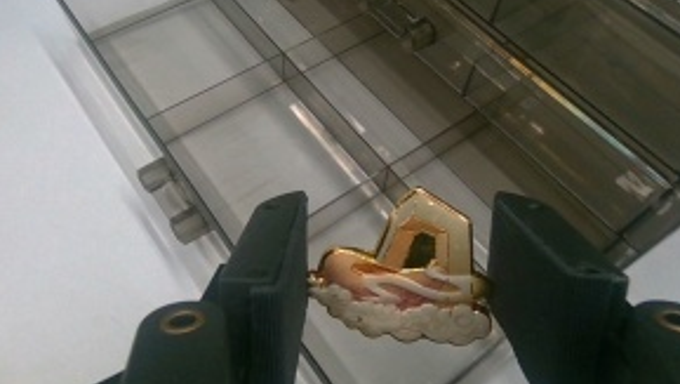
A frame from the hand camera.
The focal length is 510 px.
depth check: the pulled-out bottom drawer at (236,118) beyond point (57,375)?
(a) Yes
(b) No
a
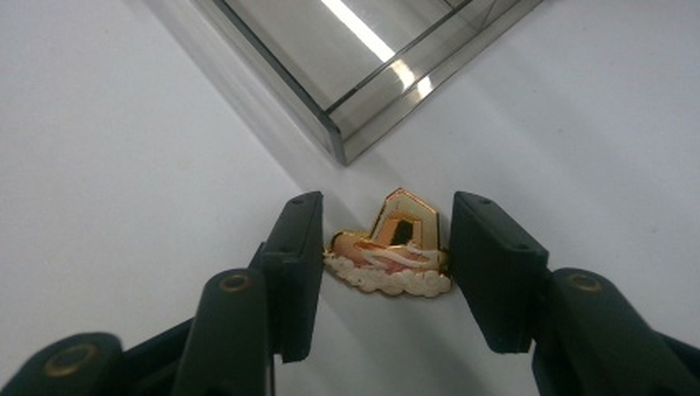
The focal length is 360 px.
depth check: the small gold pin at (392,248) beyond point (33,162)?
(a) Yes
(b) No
b
